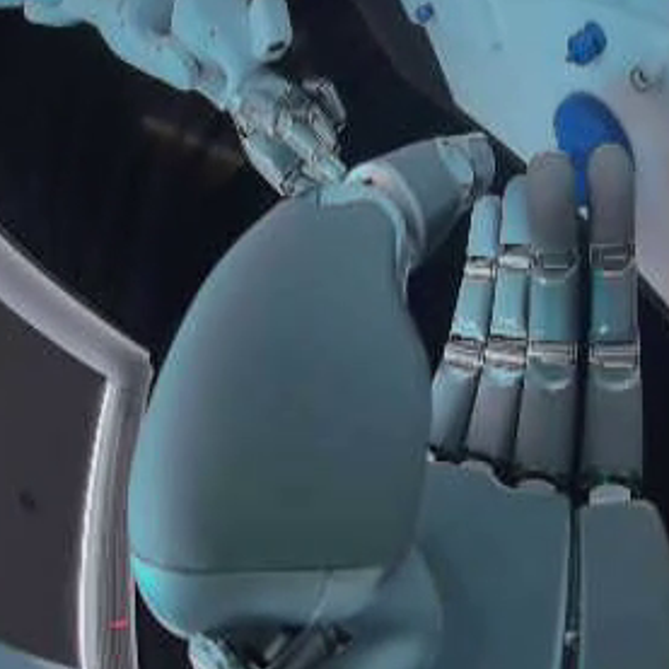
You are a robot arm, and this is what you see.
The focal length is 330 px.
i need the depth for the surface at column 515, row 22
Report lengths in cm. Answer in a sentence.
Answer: The depth is 13.7 centimeters.
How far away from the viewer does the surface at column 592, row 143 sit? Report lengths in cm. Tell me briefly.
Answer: 12.7 centimeters, roughly.
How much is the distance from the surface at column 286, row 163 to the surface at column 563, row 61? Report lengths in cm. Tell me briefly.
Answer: ~24.3 centimeters
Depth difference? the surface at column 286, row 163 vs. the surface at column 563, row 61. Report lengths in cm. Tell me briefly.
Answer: Estimated 17.0 centimeters.
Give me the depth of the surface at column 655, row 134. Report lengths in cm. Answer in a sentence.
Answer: It's 8.8 centimeters away.
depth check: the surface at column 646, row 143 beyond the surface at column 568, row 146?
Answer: no
